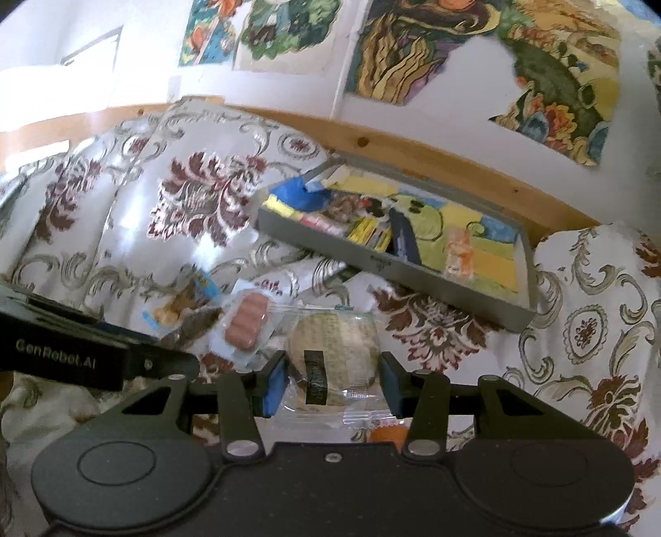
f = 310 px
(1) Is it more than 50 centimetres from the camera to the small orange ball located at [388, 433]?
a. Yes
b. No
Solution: b
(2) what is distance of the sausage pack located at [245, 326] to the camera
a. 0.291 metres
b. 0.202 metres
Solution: a
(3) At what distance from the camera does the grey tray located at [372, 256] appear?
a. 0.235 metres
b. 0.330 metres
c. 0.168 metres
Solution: b
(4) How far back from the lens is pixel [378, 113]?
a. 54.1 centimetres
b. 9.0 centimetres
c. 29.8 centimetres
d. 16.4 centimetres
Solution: a
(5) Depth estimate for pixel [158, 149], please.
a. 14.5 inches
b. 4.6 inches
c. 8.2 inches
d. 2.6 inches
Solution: a
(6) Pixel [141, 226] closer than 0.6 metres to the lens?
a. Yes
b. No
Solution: a
